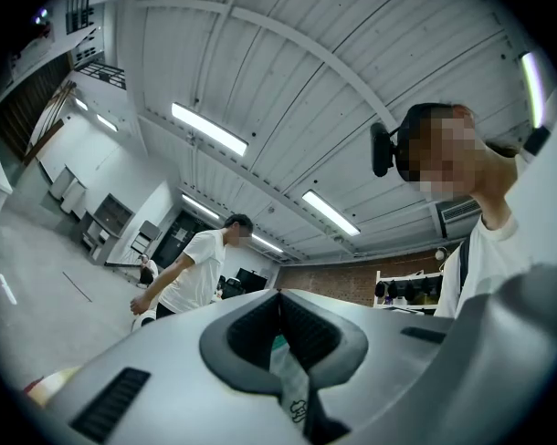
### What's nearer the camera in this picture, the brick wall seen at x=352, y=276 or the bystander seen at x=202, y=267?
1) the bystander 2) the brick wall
1

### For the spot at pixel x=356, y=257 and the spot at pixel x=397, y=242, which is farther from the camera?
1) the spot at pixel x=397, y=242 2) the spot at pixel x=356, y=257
2

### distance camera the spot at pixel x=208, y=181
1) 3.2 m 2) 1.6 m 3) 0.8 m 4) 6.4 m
1

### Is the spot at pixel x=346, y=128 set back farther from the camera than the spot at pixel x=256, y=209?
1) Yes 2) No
2

